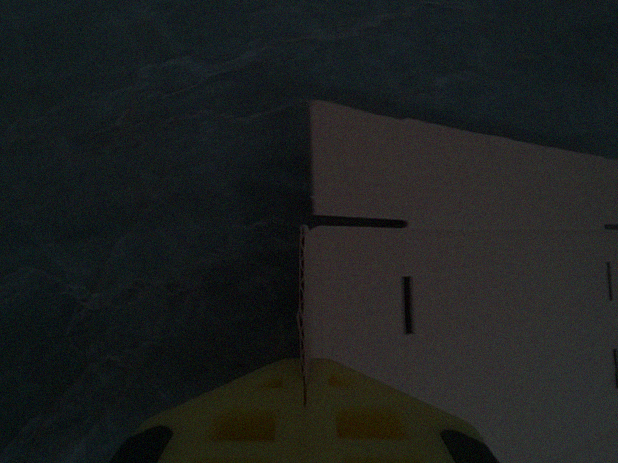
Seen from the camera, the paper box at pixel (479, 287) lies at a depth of 17.3 cm.
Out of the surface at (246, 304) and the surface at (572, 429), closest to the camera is the surface at (246, 304).
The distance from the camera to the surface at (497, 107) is 22.8 cm.
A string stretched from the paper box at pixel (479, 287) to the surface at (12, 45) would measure 17.7 cm.
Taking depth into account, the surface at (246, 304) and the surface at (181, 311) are 2.0 cm apart.
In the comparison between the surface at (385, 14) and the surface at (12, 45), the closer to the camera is the surface at (12, 45).
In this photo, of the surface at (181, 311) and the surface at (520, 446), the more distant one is the surface at (520, 446).
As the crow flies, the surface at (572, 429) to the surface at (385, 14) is 20.7 cm.
